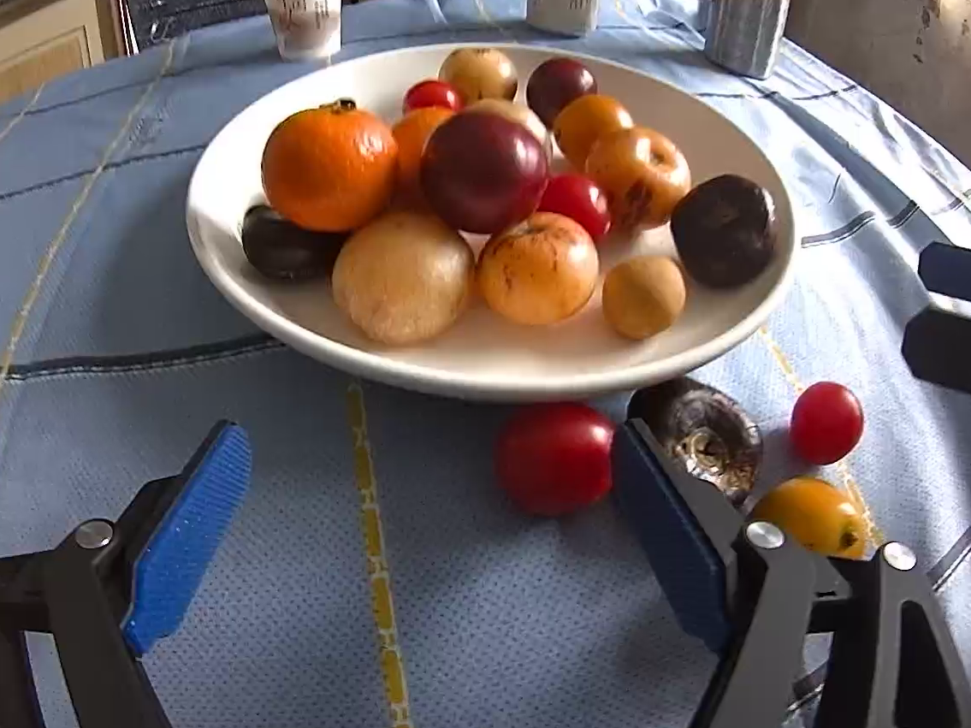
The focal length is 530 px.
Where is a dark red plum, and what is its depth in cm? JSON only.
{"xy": [484, 172], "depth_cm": 14.8}
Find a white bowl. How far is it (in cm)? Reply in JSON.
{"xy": [266, 275], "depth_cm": 17.4}
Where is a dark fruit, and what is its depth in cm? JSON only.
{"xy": [702, 437], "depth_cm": 12.6}
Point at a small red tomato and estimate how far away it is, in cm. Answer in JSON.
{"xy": [826, 422], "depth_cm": 12.6}
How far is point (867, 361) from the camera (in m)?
0.162
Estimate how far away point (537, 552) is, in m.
0.127
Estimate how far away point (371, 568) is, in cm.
12.6
